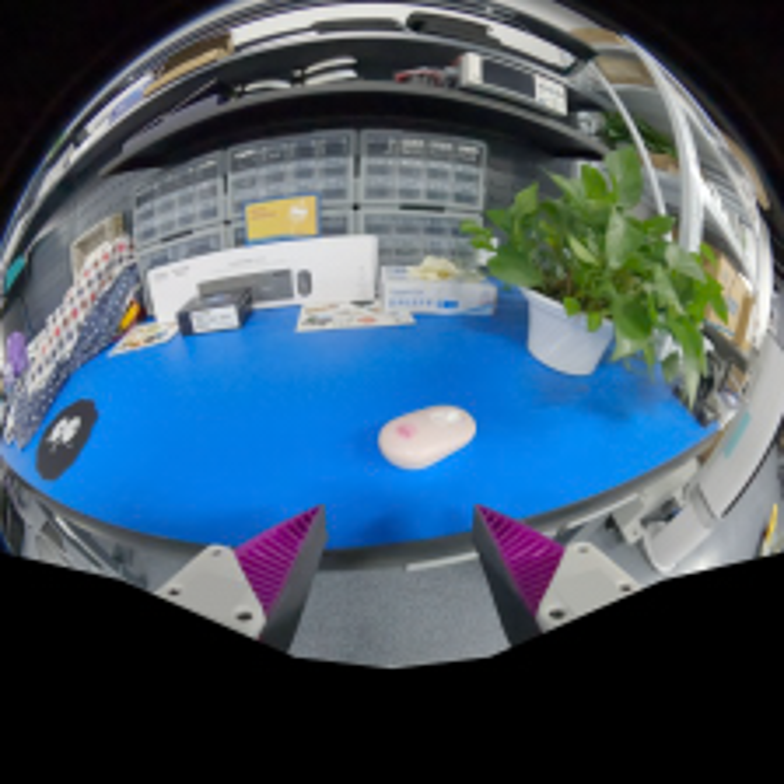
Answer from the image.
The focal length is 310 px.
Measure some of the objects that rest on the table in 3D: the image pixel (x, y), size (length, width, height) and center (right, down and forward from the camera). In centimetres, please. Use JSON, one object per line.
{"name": "white computer mouse", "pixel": [418, 439], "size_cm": [9.5, 4.7, 3.3], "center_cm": [3.6, 4.5, 28.2]}

